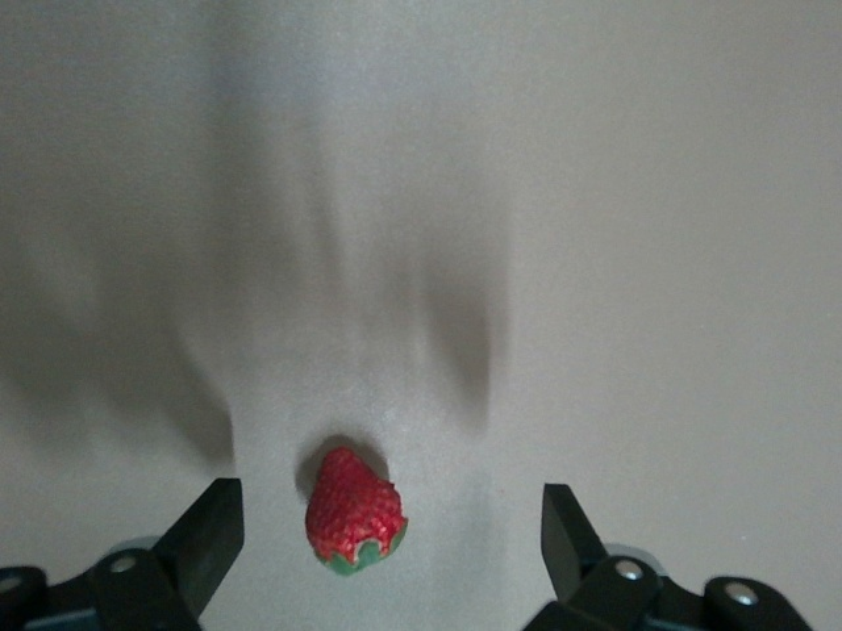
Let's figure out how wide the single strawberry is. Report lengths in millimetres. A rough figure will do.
32
